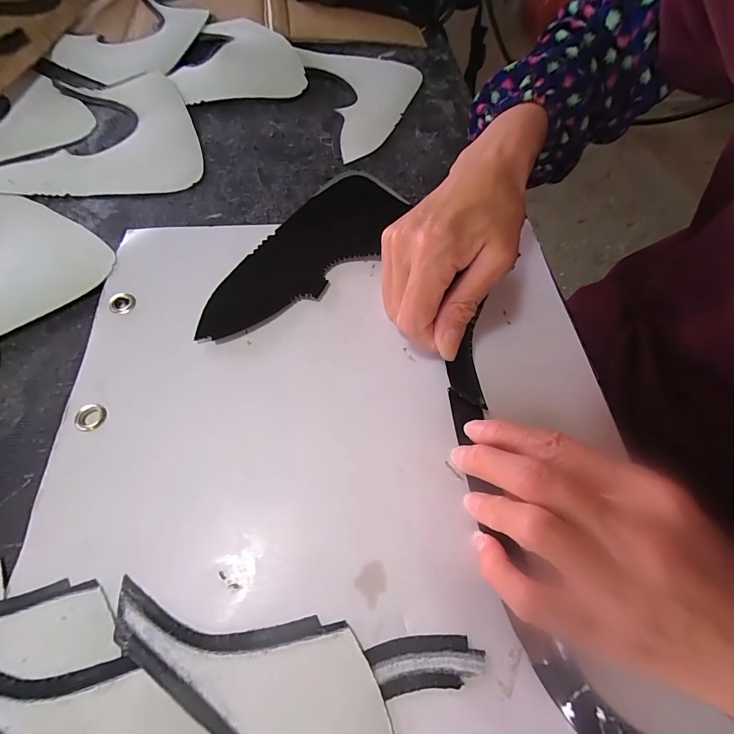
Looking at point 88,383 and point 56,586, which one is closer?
point 56,586

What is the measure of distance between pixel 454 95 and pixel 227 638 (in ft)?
1.634

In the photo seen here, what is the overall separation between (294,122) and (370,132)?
7.4cm

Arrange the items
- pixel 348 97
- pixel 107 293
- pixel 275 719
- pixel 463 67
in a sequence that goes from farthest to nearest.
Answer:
pixel 463 67 → pixel 348 97 → pixel 107 293 → pixel 275 719

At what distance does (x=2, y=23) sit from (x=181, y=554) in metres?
0.582

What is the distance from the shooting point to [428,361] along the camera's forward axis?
0.227m

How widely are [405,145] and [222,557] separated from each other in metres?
0.358

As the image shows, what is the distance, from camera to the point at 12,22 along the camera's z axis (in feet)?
1.261

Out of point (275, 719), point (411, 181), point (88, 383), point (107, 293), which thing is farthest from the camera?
point (411, 181)

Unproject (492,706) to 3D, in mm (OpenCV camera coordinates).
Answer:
(52, 139, 148)

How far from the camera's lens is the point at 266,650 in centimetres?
15.2

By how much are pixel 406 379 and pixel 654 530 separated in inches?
5.22

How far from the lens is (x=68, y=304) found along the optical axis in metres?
0.240

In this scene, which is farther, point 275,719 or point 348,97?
point 348,97

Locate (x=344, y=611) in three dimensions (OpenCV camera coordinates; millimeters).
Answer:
(-10, 110, 162)

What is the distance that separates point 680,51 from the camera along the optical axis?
0.790ft

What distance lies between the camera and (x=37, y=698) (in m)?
0.142

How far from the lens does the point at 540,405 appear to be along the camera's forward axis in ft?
0.731

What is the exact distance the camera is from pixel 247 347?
22.9 cm

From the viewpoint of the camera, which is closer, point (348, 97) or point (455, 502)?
point (455, 502)

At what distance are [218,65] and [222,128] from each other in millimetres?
66

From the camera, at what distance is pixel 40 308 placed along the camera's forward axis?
0.234 metres

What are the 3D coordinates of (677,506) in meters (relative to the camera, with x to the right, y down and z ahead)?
(0.115, 0.052, 0.134)
